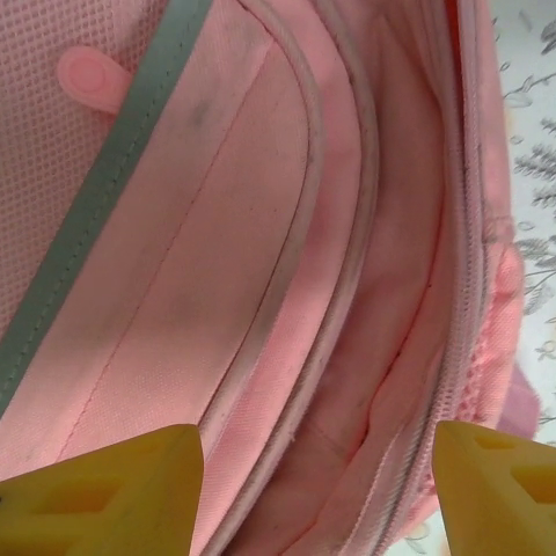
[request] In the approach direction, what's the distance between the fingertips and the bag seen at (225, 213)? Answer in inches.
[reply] The gripper's remaining advance to be level with the bag is 2.0 inches.
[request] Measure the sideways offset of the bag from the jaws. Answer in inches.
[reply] The TCP must translate sideways to align with the bag, by 1.0 inches left.
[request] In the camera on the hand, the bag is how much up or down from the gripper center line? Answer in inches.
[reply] In the gripper frame, the vertical correction needed to align with the bag is 1.3 inches up.
